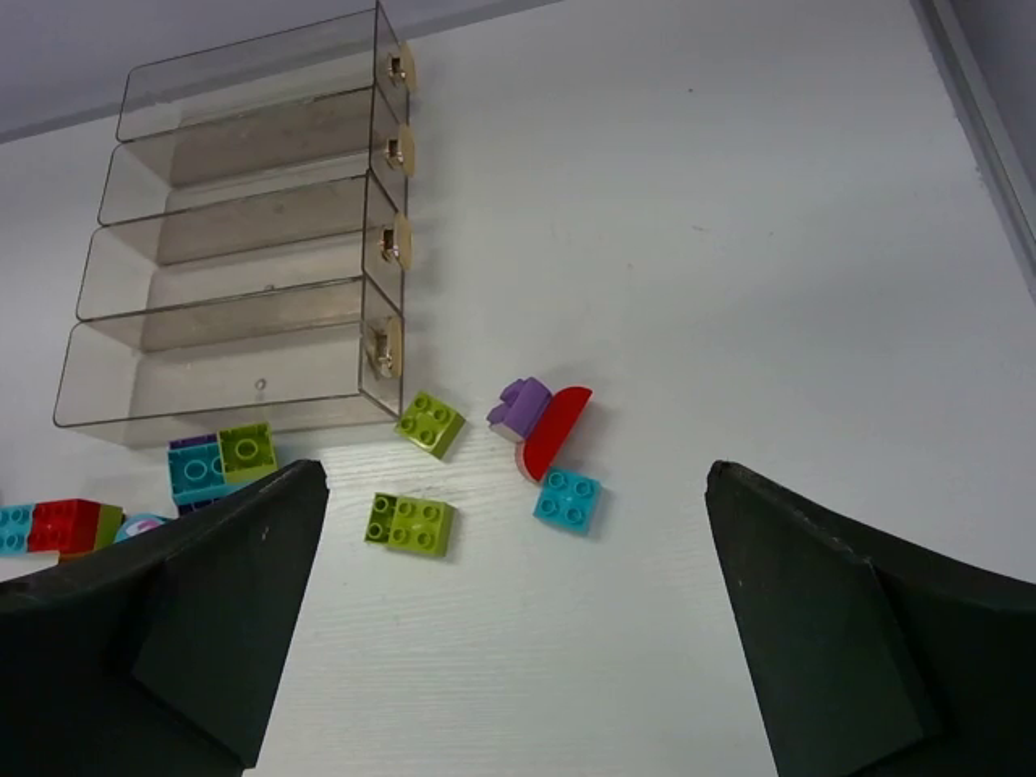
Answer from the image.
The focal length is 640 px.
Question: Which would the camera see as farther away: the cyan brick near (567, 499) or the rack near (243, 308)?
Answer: the rack

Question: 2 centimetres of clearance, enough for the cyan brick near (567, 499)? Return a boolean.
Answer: false

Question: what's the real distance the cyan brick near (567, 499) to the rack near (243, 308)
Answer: 257 millimetres

